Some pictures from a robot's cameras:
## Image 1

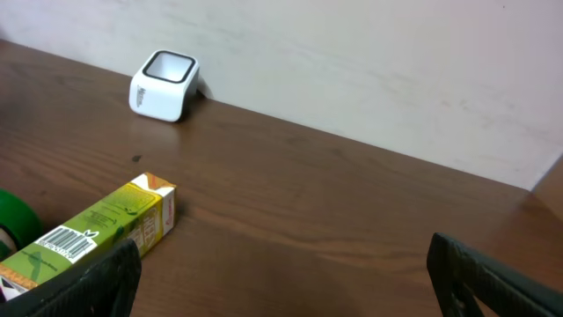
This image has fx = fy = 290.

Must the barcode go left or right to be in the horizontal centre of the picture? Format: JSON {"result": "right"}
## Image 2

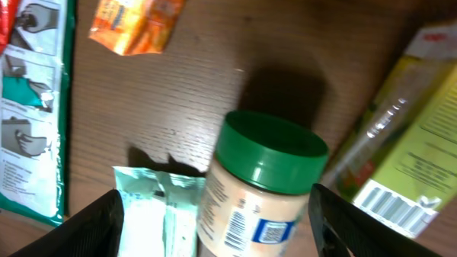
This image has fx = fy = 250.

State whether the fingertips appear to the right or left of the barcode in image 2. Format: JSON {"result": "left"}
